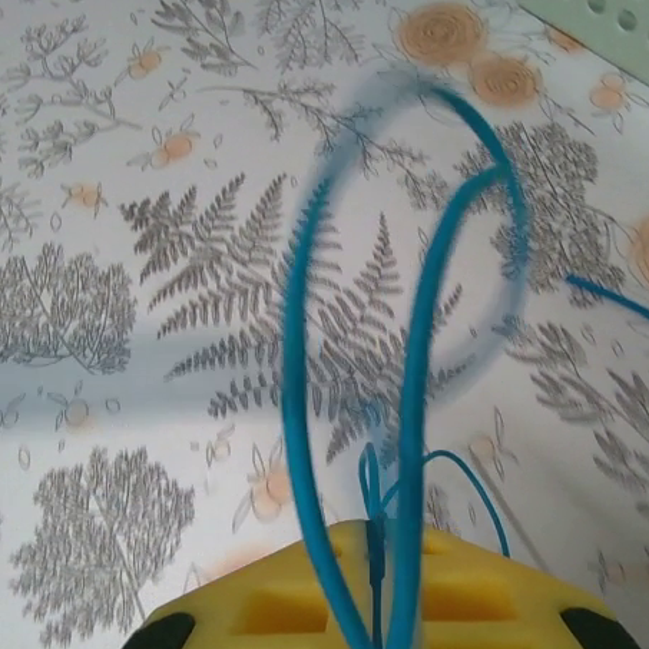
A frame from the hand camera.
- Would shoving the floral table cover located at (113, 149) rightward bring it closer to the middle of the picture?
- yes
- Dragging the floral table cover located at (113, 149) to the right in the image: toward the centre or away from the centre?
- toward the centre
